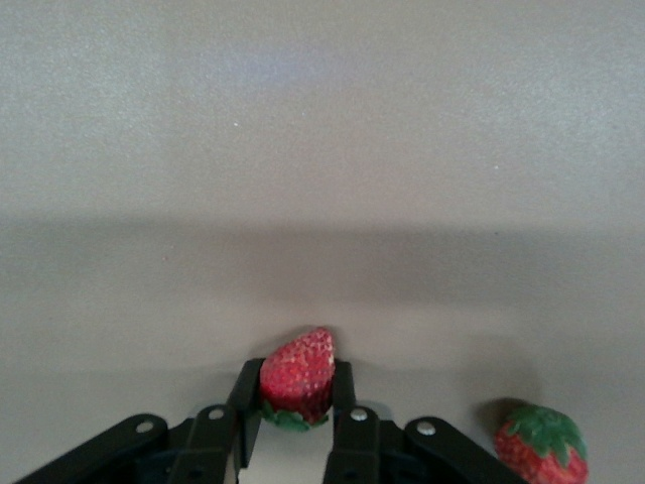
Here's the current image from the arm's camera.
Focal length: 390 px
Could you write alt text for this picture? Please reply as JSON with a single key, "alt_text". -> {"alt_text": "A black robotic gripper holds a red strawberry between its fingers above a plain greyish surface, with another strawberry at the lower right."}
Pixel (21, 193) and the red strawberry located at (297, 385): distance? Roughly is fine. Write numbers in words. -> twelve centimetres
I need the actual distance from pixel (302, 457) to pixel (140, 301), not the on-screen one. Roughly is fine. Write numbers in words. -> nine centimetres
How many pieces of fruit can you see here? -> Two strawberries
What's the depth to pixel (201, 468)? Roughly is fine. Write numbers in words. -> nine centimetres
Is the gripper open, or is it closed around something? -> The gripper is closed around a strawberry.
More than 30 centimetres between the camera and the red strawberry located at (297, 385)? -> no
